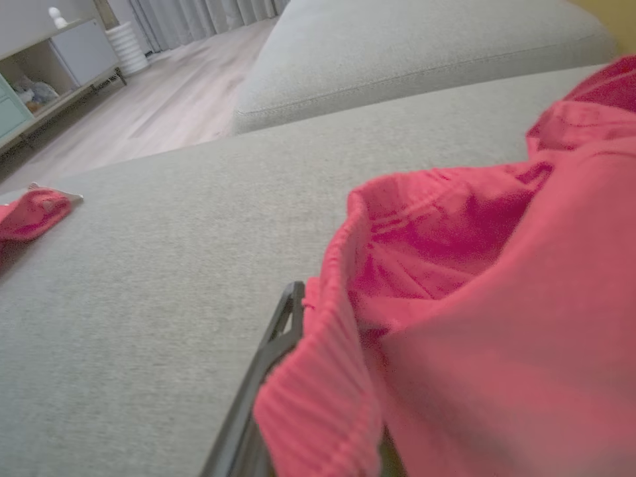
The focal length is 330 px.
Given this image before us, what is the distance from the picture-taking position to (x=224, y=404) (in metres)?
0.118

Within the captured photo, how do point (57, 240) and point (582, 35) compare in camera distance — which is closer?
point (57, 240)

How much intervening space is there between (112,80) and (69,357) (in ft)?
11.273

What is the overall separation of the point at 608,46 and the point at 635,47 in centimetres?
3.5

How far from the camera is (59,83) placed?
7.078 feet

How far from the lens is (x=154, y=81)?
7.943 ft

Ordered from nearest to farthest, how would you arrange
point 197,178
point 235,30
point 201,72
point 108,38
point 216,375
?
point 216,375
point 197,178
point 201,72
point 108,38
point 235,30

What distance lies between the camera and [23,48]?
1.870 m

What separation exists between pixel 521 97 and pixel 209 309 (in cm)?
25.4

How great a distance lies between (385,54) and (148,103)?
6.619ft

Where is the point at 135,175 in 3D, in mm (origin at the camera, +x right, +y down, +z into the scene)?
(-175, -61, 309)

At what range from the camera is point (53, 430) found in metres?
0.125

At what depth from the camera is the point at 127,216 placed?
24.4 centimetres

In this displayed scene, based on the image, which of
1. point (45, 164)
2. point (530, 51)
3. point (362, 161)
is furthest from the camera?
point (45, 164)

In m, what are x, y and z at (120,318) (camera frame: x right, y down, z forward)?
(-0.105, 0.042, 0.165)

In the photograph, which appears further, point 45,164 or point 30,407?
point 45,164

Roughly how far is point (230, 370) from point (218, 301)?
1.57 inches

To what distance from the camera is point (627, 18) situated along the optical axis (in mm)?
446

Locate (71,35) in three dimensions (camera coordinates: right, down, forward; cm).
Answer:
(-163.9, -135.4, 213.3)

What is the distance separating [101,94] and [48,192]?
9.966 feet

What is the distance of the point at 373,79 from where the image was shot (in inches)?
18.01

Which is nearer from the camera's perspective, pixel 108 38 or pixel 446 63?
pixel 446 63

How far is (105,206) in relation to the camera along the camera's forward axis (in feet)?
0.888
